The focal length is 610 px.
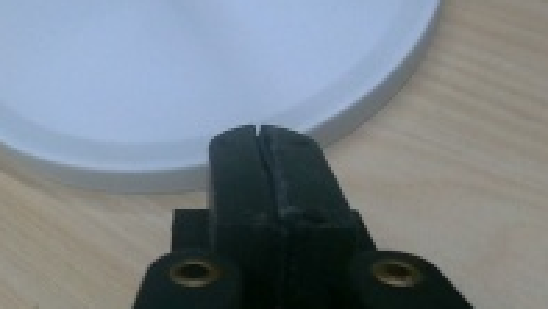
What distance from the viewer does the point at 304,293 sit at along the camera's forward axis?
0.082m

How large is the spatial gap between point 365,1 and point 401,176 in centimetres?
6.8

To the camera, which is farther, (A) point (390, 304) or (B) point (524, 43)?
(B) point (524, 43)

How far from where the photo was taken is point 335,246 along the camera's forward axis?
81mm

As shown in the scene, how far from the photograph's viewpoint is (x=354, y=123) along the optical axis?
201 mm

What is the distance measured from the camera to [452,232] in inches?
7.09

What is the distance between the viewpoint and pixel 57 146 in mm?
193

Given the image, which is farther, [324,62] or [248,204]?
[324,62]

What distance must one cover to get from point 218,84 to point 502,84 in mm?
94

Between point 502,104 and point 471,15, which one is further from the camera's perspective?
point 471,15

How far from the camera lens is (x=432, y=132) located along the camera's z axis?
20.0 centimetres

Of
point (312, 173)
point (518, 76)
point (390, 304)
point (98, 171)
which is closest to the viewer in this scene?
point (390, 304)

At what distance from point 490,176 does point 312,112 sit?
5.6 centimetres

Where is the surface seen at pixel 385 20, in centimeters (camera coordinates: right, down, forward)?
(3.8, -4.6, 21.3)

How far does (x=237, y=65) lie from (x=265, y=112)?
2.3 cm

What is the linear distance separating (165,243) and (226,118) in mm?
44

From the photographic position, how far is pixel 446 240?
0.586 ft

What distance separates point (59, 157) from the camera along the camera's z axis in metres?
0.190

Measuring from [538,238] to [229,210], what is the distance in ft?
0.407

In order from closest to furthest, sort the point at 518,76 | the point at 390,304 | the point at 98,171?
the point at 390,304 → the point at 98,171 → the point at 518,76

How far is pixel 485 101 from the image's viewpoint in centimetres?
20.6

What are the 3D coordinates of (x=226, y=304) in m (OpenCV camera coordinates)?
(-0.005, 0.017, 0.068)

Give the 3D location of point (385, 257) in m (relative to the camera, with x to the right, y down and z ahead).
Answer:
(0.014, 0.013, 0.078)
